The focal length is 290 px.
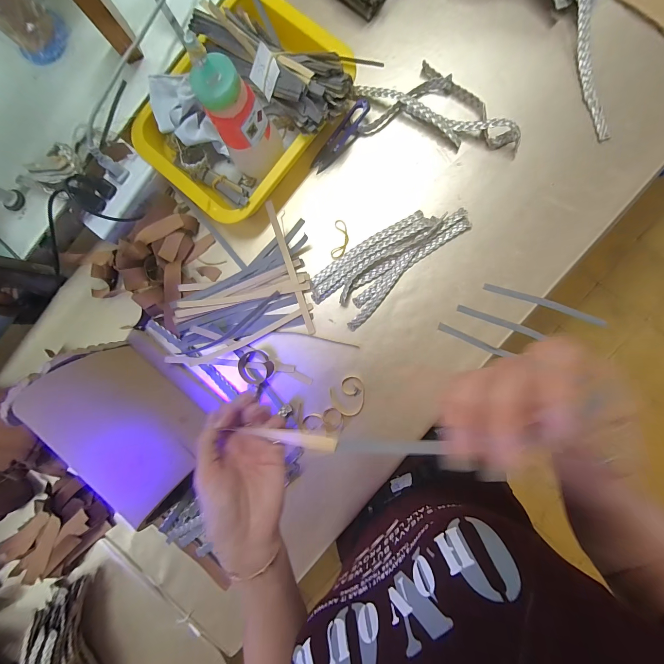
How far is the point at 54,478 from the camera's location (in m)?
0.408

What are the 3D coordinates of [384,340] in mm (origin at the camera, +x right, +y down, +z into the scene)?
(69, 11, 377)

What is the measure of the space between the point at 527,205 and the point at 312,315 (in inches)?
11.79

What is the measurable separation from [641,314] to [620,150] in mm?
953

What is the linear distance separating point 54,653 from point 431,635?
20.37 inches

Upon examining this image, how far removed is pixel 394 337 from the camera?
0.376 metres

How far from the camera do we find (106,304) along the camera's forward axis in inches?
16.48

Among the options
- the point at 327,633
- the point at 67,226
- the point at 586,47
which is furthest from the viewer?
the point at 67,226

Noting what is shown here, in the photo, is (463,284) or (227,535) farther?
(463,284)

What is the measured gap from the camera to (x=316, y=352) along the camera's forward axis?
1.266 ft

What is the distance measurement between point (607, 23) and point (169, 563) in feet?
2.906

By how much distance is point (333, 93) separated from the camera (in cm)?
31.4

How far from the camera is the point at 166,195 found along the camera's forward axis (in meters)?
0.389

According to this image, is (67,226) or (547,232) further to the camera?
(67,226)

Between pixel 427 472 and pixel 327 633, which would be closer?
pixel 327 633

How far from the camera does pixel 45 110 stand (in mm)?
388

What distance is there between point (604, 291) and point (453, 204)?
1005 mm

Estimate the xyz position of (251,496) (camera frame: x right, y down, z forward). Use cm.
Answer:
(-6.7, 13.7, 24.1)

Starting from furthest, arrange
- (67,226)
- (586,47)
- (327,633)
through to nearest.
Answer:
(67,226)
(586,47)
(327,633)

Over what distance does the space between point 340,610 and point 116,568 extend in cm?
39.8

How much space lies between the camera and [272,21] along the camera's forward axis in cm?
35.7

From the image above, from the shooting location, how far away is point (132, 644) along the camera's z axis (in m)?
0.424

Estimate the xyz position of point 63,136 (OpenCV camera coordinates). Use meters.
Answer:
(-0.350, -0.255, 0.378)
